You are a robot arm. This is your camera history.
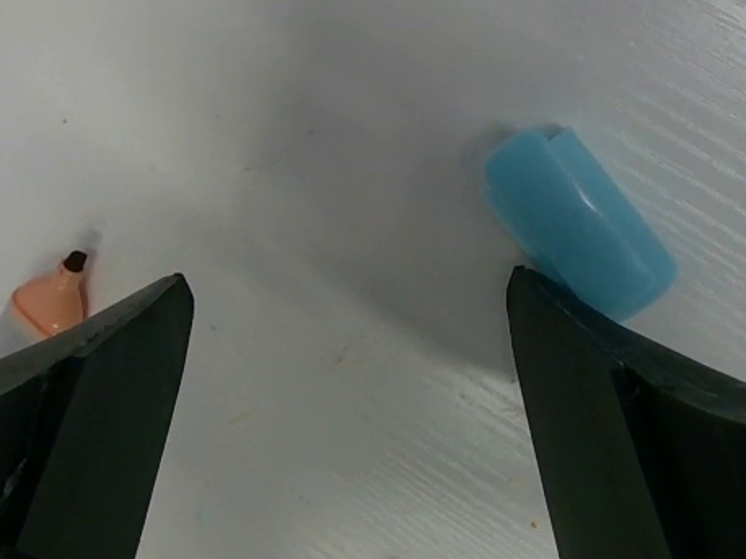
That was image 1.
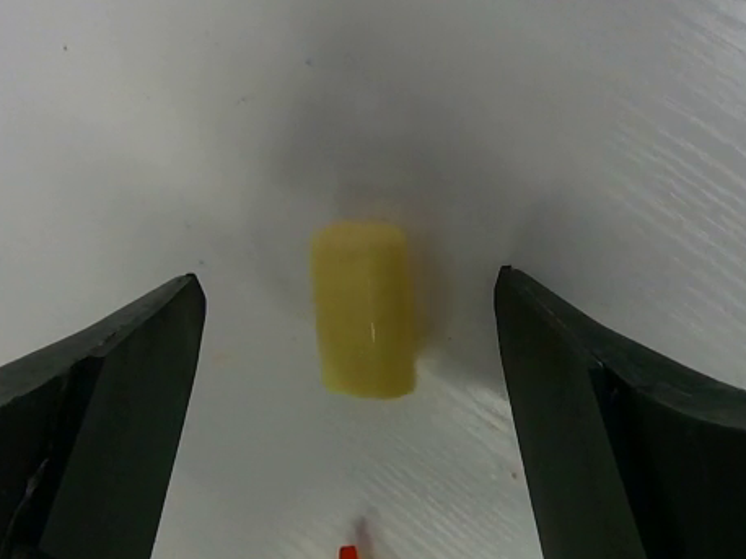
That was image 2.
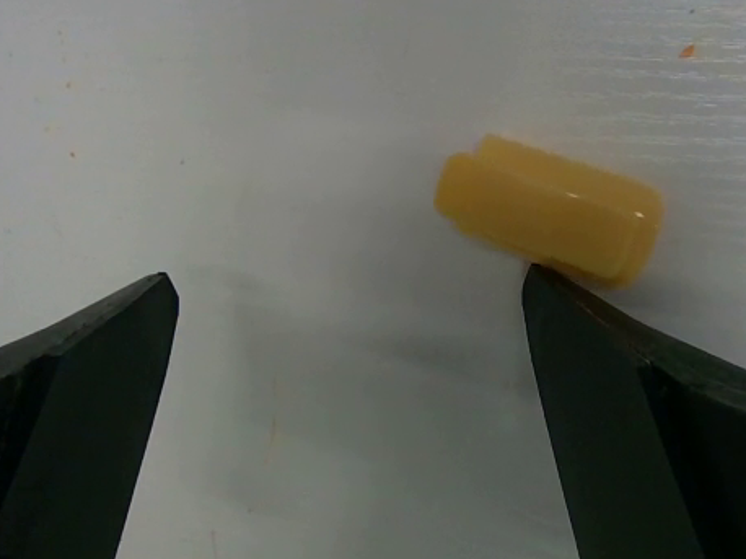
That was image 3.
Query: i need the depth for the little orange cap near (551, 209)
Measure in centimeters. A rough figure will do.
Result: 14 cm
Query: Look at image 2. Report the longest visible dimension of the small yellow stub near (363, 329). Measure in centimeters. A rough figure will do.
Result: 4 cm
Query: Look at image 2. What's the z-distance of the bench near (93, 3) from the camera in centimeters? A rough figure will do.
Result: 18 cm
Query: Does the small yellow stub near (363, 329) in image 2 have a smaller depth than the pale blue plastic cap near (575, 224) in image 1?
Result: no
